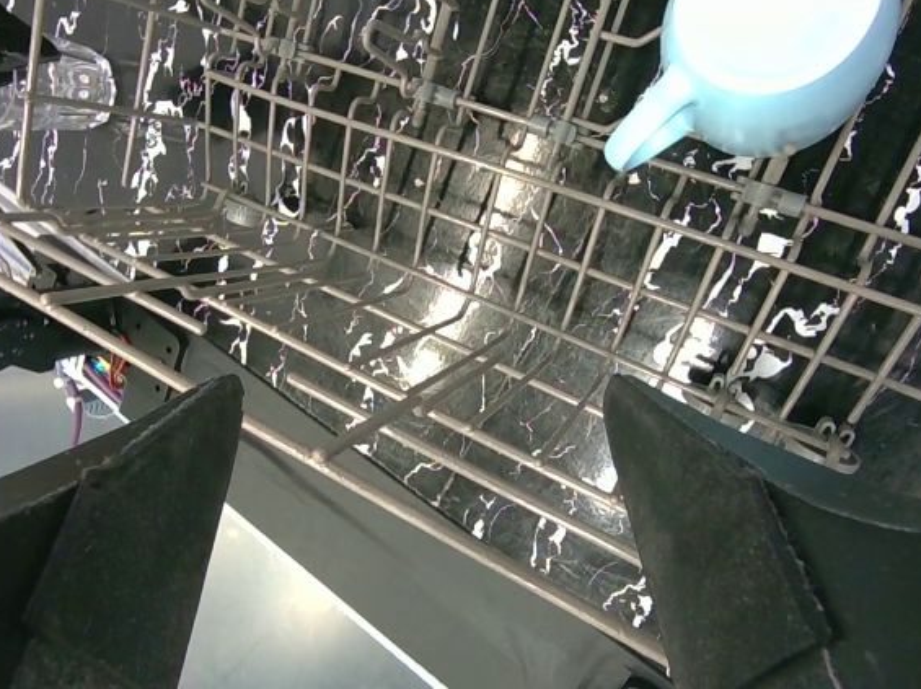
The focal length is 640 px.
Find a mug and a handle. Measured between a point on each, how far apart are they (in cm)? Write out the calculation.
Mug: at (783, 13), depth ≈ 19.4 cm
Handle: at (659, 122), depth ≈ 23.9 cm
Gap in the image plane ≈ 3.0 cm
Depth gap = 23.9 - 19.4 = 4.5 cm
Total distance = √(gap in the image plane² + depth gap²) = √(3.0² + 4.5²) = 5.4 cm
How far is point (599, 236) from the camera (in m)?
0.373
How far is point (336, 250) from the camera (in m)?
0.459
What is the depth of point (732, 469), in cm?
8.8
